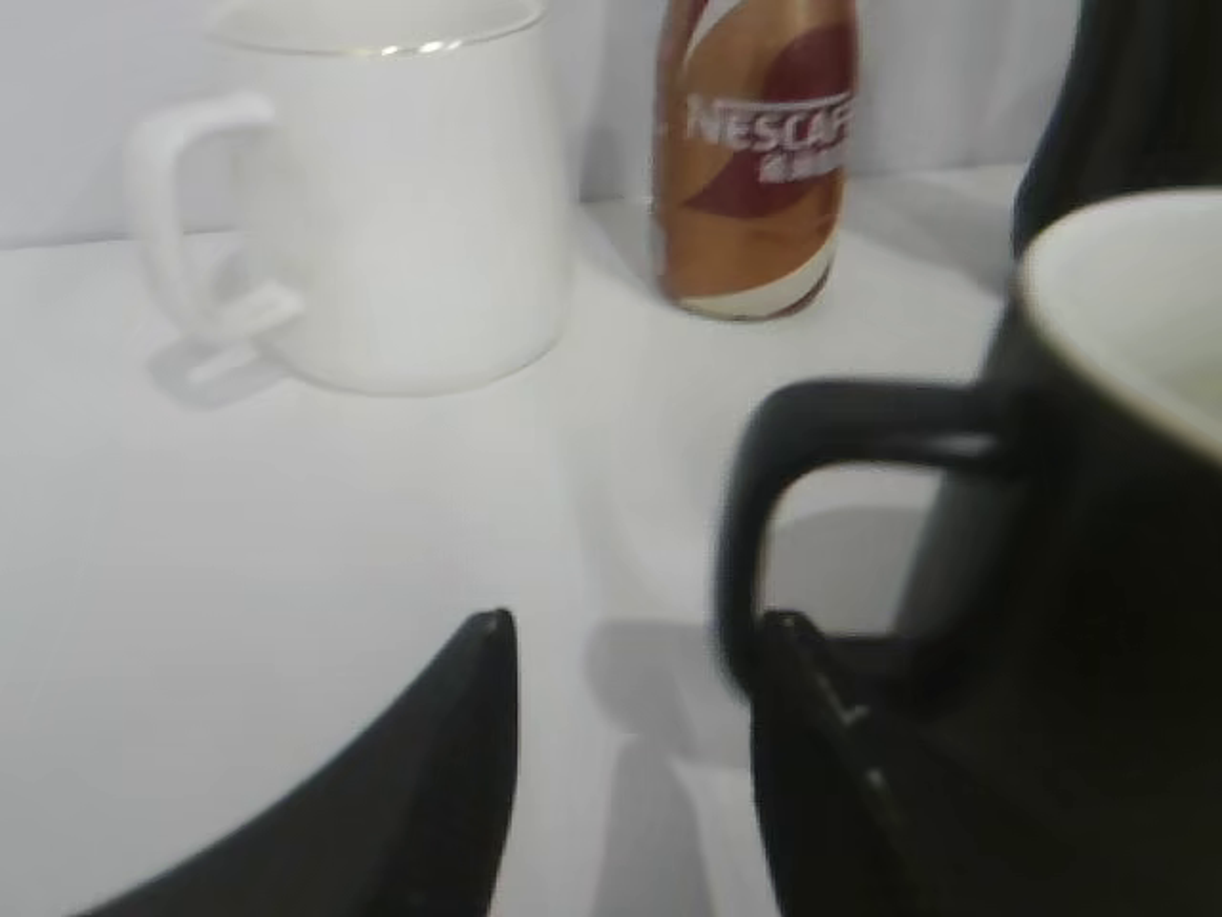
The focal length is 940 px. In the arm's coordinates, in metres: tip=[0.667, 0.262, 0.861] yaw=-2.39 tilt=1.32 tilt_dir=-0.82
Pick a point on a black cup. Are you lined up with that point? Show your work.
Black cup: pixel (1058, 644)
Going straight down, the gripper lands at: (619, 845)
Gap right in the image: about 0.046 m
Gap up in the image: about -0.008 m, ignoring height (the point only appears above the landing spot because of the viewpoint)
Image right, in the arm's axes = (cos(yaw), sin(yaw)) = (cos(-2.39), sin(-2.39)) = (-0.731, -0.683)
Image up, in the arm's axes = (-sin(yaw), cos(yaw)) = (0.683, -0.731)
Move = gap right * image right + gap up * image up = 0.046 * (-0.731, -0.683) + (-0.008) * (0.683, -0.731) = (-0.039, -0.026) m
Target = tip + move = (0.667, 0.262) + (-0.039, -0.026) = (0.628, 0.236) m
Length of the move = sqrt((-0.039)^2 + (-0.026)^2) = 0.047 m
Lined up (within 0.02 m)? 0.047 >= 0.02, so no
